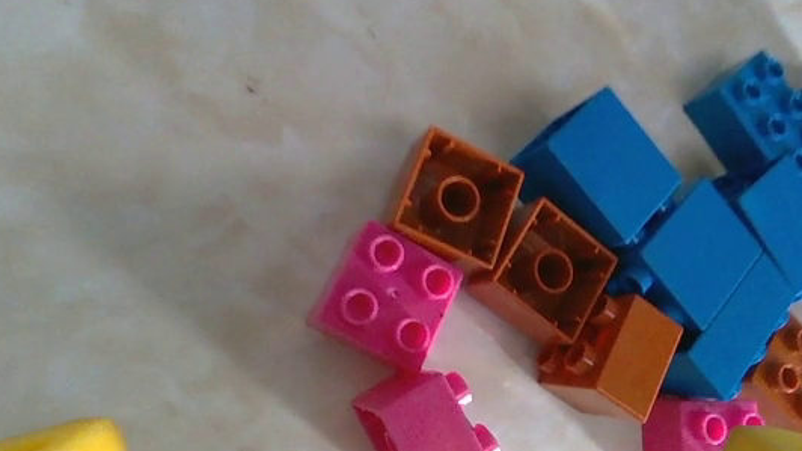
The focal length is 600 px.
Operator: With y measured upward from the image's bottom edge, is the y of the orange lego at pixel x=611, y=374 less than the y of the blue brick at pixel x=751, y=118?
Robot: yes
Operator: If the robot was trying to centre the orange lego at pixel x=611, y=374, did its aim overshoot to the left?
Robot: yes
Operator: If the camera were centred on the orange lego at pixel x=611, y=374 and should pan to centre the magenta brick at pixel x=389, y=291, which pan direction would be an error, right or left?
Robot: right
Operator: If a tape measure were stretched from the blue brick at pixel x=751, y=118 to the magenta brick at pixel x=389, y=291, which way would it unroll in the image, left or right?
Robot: left
